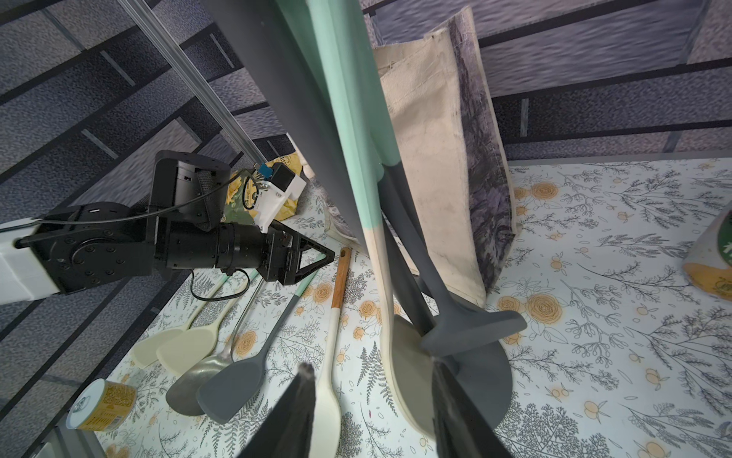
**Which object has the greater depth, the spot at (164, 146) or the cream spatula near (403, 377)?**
The spot at (164, 146), it's more distant.

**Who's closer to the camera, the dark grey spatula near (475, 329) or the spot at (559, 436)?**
It's the dark grey spatula near (475, 329).

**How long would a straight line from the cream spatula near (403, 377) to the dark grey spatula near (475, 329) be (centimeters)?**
6.2 cm or so.

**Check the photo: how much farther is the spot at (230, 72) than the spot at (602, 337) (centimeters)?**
Roughly 36.4 cm.

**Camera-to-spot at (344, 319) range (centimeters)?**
44.6 cm.

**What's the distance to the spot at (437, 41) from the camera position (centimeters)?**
Roughly 19.7 cm.

